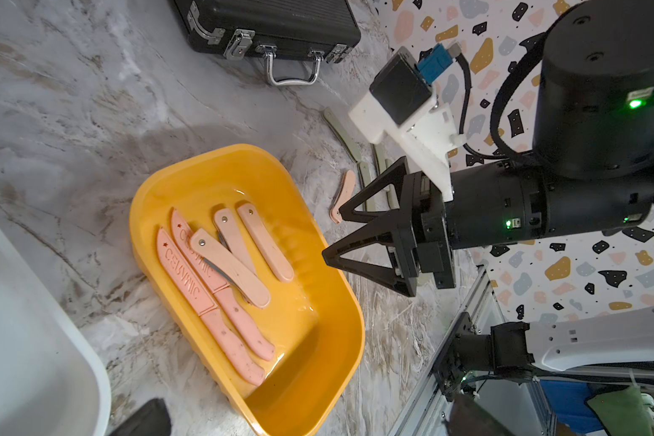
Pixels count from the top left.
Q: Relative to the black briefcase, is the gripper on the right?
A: yes
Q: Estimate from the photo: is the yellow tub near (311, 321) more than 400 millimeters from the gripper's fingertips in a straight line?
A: no
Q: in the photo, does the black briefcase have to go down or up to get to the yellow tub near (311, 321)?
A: down
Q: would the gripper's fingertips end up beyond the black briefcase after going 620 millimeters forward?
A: yes
